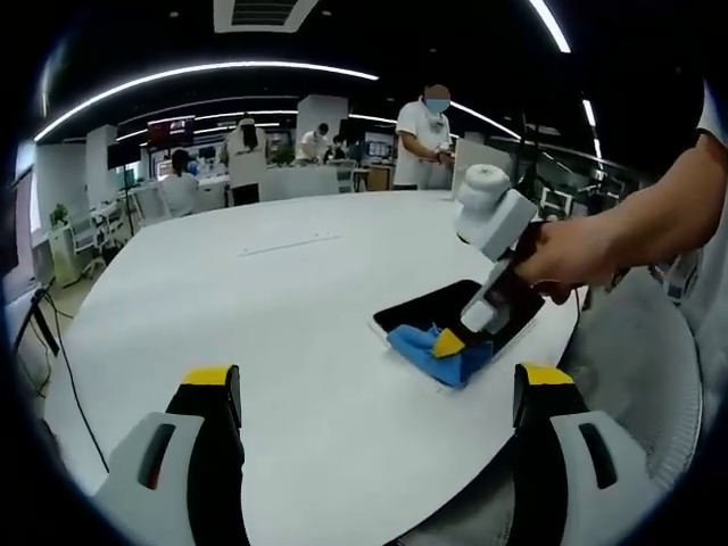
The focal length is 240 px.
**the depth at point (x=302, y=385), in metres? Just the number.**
0.243

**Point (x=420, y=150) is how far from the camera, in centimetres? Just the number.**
161.6

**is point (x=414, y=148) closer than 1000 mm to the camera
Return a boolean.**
false

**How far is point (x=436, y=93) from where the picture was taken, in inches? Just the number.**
58.6

